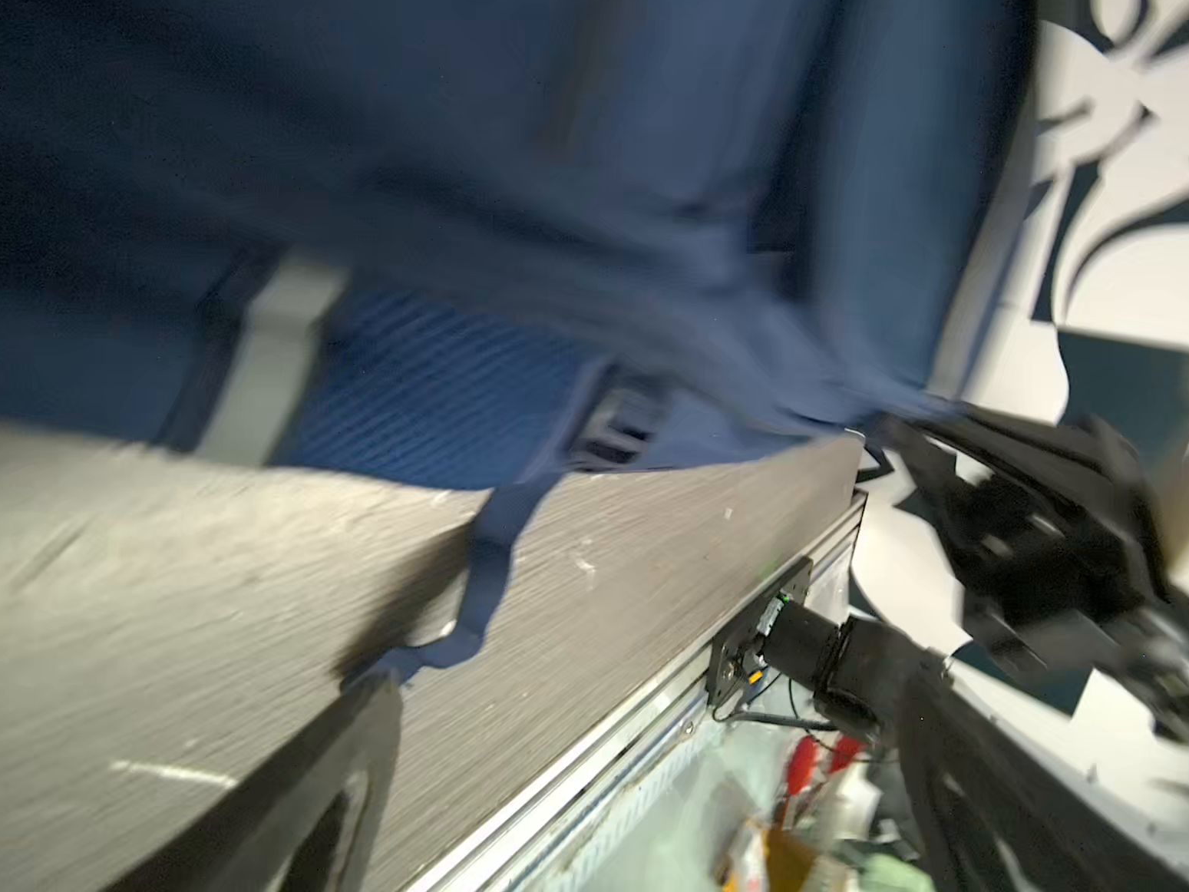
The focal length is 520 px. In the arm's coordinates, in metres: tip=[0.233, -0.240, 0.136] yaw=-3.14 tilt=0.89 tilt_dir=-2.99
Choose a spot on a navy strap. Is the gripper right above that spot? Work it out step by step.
Navy strap: at (508, 510)
Going straight down, the gripper lands at: (344, 498)
Offset right in the image ≈ 0.058 m
Offset up in the image ≈ -0.027 m
Image right, in the arm's axes = (cos(yaw), sin(yaw)) = (cos(-3.14), sin(-3.14)) = (-1.000, -0.002)
Image up, in the arm's axes = (-sin(yaw), cos(yaw)) = (0.002, -1.000)
Move = offset right × image right + offset up × image up = 0.058 × (-1.000, -0.002) + (-0.027) × (0.002, -1.000) = (-0.058, 0.027) m
Target = tip + move = (0.233, -0.240) + (-0.058, 0.027) = (0.175, -0.213) m
Distance to move = √((-0.058)² + 0.027²) = 0.064 m
Lined up (within 0.02 m)? 0.064 ≥ 0.02, so no
